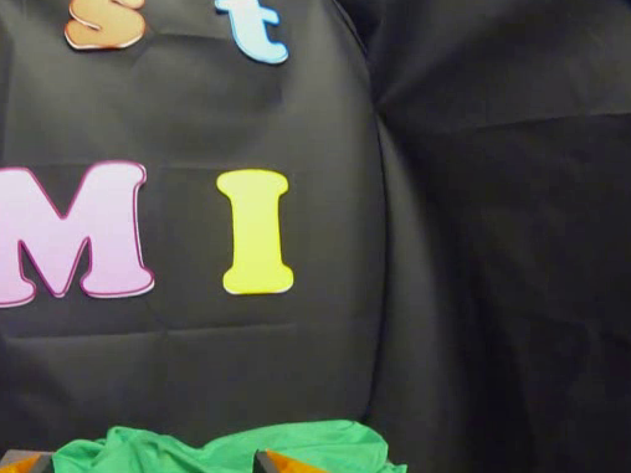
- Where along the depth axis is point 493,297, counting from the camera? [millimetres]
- Its depth is about 740 millimetres.
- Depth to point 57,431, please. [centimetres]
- Somewhere near 57.9 centimetres.
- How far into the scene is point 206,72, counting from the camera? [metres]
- It's roughly 0.840 metres from the lens.
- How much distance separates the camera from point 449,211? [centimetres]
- Approximately 83.1 centimetres.
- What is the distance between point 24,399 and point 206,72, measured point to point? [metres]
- 0.893 metres or so.
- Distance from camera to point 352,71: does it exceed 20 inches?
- Yep
